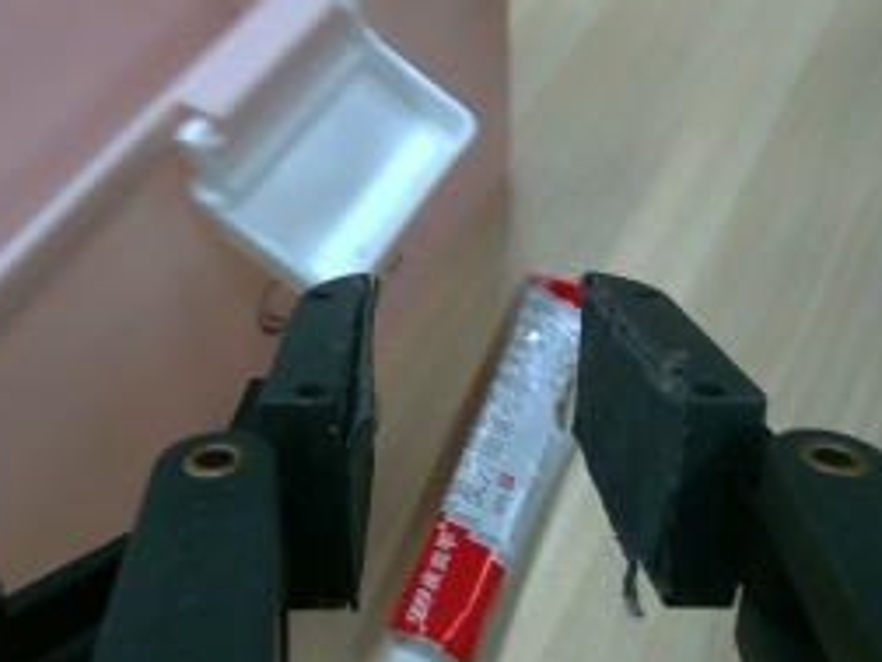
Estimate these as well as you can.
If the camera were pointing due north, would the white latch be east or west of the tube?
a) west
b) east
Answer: a)
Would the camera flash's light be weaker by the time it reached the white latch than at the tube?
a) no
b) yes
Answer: a)
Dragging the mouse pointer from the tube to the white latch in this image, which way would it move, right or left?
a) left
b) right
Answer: a)
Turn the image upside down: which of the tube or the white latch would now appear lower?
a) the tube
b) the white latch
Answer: b)
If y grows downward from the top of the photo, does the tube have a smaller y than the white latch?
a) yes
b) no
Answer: b)
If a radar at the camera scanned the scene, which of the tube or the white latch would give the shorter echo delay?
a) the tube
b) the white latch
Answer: b)
